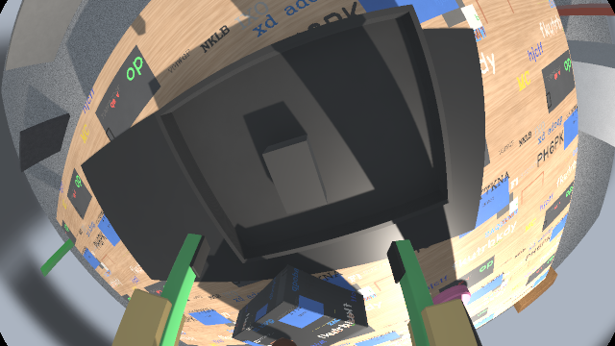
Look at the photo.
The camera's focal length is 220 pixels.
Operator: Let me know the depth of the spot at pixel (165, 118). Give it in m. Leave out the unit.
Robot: 0.167
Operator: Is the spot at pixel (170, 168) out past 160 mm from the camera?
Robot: yes
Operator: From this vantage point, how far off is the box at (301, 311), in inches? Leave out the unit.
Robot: 8.3
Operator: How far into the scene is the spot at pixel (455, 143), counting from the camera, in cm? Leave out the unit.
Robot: 18.3
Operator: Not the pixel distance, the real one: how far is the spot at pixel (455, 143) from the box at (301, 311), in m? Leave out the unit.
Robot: 0.247
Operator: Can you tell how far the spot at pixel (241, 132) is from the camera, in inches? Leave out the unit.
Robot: 7.3
